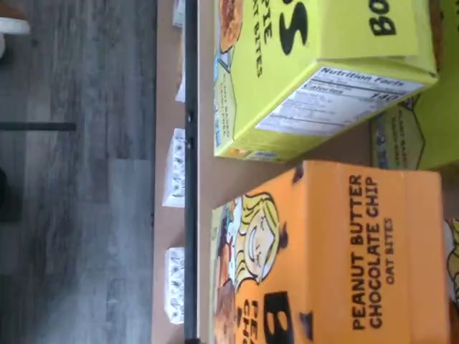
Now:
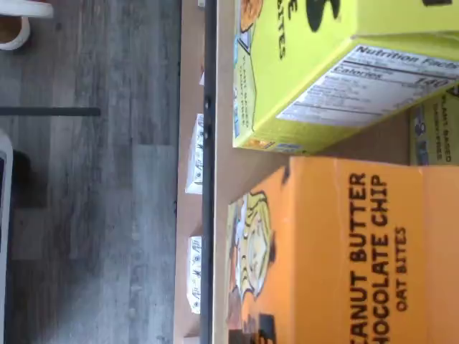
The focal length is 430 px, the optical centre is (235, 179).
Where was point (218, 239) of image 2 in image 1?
[202, 240]
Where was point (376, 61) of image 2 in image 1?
[337, 79]
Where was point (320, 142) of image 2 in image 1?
[293, 150]
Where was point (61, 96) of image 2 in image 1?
[36, 111]
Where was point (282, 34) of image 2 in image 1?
[259, 56]
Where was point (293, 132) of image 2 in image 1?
[269, 141]
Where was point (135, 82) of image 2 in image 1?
[112, 98]
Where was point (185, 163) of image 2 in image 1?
[162, 176]
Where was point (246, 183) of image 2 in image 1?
[228, 189]
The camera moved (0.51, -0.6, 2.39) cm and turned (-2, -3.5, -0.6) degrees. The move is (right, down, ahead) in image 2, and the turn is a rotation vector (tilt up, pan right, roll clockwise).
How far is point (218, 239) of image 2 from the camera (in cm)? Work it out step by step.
Match in image 1: (202, 240)
Lens distortion: small
With the camera's turn undone = (202, 240) rotated by (2, 3.5, 0.6) degrees = (228, 224)
Parallax in y = 224 - 239 = -15 px
Pixels from centre = 224 - 179 = 45 px
Depth = (focal length * move down - pixels from centre * move ahead) / parallax = (430 * (-0.6) - 45 * 2.39) / (-15) = (-258 - 107.55) / (-15) = -365.55 / (-15) = 24.4 cm
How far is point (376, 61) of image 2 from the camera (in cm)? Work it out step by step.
Match in image 1: (337, 79)
Lens distortion: small
With the camera's turn undone = (337, 79) rotated by (2, 3.5, 0.6) degrees = (367, 62)
Parallax in x = 367 - 376 = -9 px, too small to triangulate
Estimated depth ~ 12.8 cm
